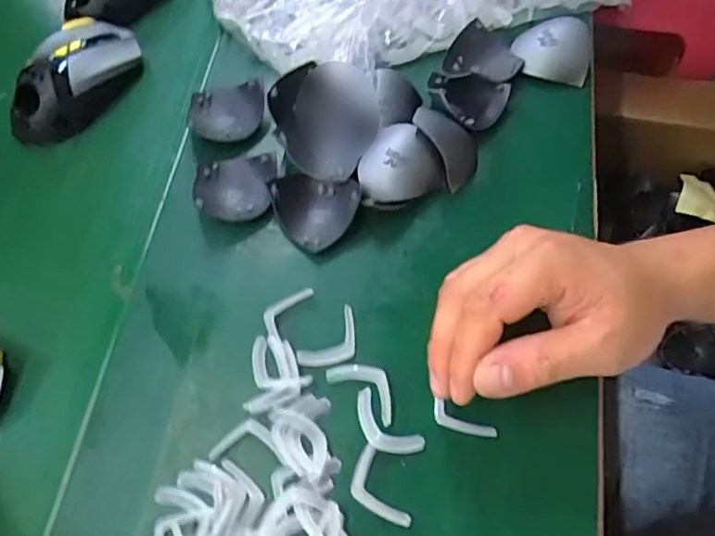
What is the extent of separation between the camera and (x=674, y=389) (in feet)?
1.561

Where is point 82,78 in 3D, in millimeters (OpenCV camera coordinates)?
(-211, -145, 434)

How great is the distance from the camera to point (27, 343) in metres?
0.382

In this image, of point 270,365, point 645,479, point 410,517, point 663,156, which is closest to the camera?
point 410,517

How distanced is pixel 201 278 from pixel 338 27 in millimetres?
209

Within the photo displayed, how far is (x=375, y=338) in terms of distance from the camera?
1.185ft

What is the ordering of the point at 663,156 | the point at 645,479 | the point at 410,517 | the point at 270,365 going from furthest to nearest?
the point at 663,156
the point at 645,479
the point at 270,365
the point at 410,517

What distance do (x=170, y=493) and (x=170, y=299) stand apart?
0.399 feet

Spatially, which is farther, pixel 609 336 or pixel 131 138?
pixel 131 138

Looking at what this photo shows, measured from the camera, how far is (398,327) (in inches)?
14.46

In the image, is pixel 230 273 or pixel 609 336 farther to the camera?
pixel 230 273

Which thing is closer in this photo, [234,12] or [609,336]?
[609,336]

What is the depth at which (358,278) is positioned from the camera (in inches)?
14.94

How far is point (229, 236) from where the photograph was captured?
0.390m

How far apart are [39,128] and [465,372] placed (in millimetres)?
364

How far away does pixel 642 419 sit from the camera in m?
0.458

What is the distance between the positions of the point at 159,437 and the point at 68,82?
0.900 ft

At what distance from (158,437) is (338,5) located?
32.5 cm

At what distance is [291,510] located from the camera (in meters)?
0.313

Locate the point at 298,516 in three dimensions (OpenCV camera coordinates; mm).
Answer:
(-32, 134, 308)

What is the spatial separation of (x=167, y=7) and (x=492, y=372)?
437mm

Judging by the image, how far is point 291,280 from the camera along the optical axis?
0.380m

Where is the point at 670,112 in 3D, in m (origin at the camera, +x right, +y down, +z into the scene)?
(0.425, -0.211, 0.793)
